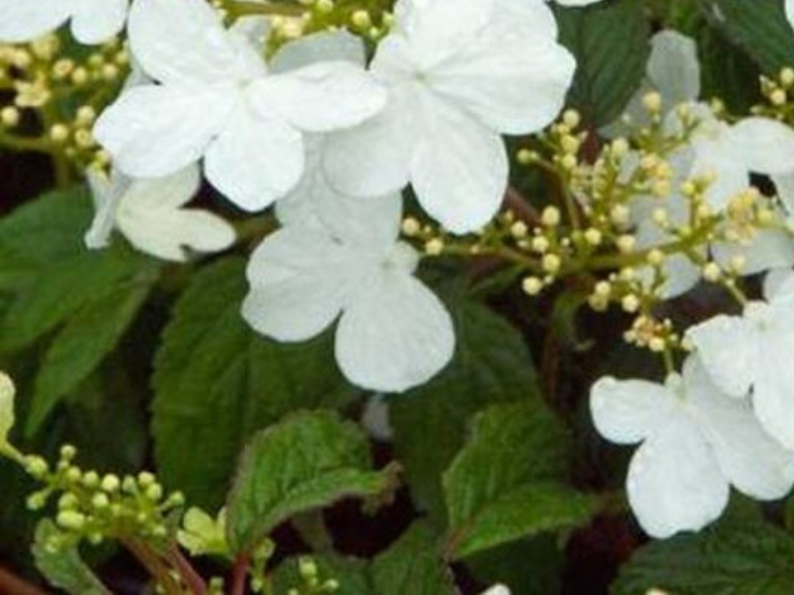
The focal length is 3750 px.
Q: What is the Euclidean distance between the point at 349,91 and the four-petaled white flower near 221,102, in centimetres?
A: roughly 1.5 cm
Q: What's the depth of the four-petaled white flower near 221,102 in this frame, in centimetres?
A: Close to 40.9 cm.
Q: Estimate how far the point at 140,112 lies from the point at 269,21 in the physical scene. Use centimetres.
A: Roughly 2.3 cm in a straight line.
Q: Can you tell how far the point at 461,60 is from the camera, in centimetres?
A: Maybe 40.8 cm.
Q: distance camera the point at 140,112
Use centimetres.
A: Maybe 41.0 cm.
Q: How far away from the viewer does the point at 349,91 sit, in centimetres?
A: Looks like 40.3 cm.
